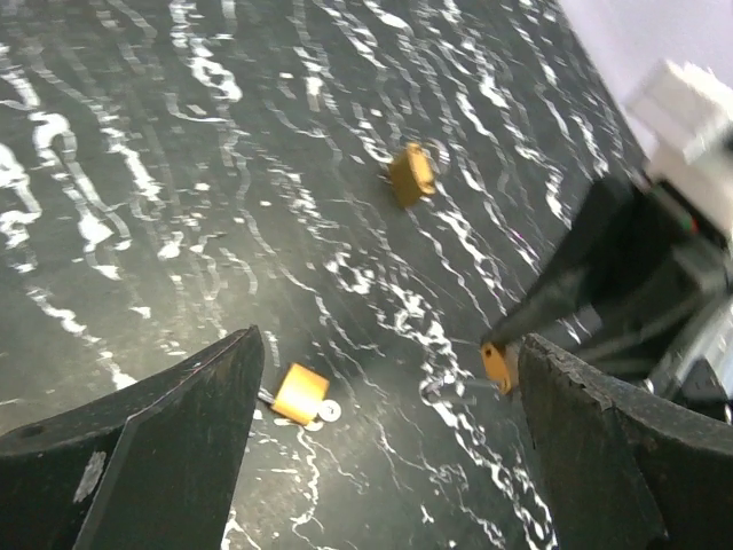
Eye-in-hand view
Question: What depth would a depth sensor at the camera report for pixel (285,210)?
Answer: It's 40.7 cm away.

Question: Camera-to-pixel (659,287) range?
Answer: Estimated at 21.7 cm.

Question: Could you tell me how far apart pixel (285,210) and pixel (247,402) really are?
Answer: ~28.4 cm

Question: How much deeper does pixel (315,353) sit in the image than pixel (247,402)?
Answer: Estimated 24.8 cm.

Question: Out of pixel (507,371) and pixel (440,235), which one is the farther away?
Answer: Probably pixel (440,235).

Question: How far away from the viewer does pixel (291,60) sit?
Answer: Around 44.9 cm.

